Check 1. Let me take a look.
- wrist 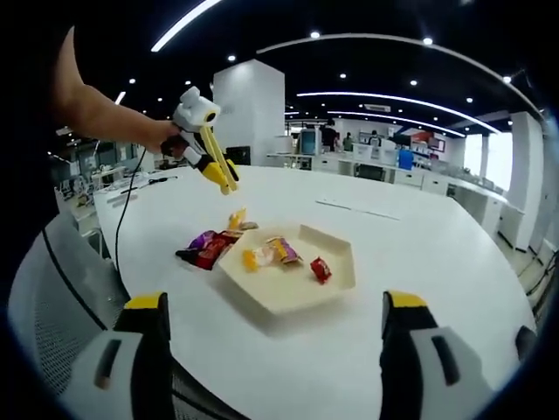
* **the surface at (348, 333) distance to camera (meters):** 0.17
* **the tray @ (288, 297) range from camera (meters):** 0.23
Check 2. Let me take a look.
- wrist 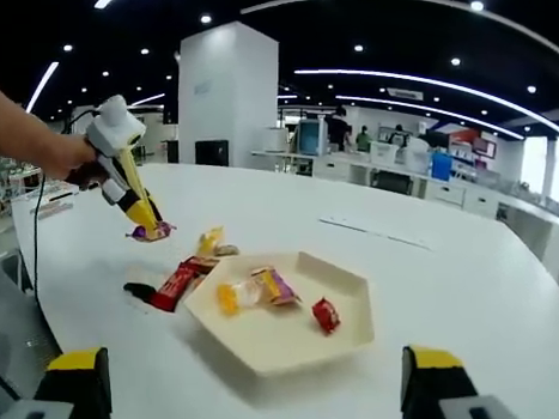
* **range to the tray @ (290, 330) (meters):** 0.25
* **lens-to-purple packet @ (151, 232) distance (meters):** 0.33
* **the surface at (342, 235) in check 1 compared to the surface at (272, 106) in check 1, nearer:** surface at (342, 235) in check 1
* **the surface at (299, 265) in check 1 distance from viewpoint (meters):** 0.30
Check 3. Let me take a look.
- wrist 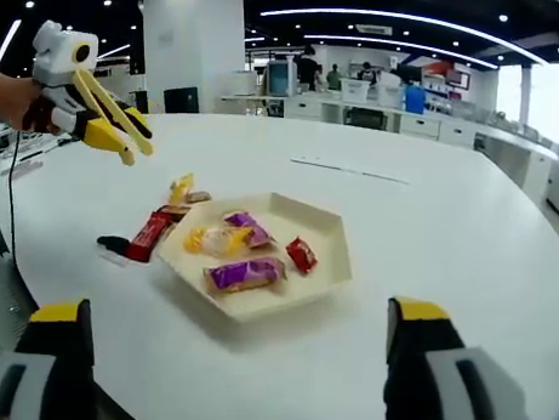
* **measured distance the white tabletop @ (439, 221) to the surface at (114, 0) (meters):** 5.13
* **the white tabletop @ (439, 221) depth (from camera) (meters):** 0.38
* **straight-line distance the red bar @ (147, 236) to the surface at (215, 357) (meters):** 0.19
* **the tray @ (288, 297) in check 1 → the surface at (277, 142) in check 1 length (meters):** 2.85
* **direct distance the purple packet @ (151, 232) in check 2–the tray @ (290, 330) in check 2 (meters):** 0.24
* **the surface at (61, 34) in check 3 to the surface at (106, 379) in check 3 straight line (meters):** 0.36
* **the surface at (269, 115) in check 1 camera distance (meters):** 3.00
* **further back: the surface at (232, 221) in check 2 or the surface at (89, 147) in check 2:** surface at (232, 221) in check 2
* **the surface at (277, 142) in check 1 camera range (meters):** 2.79
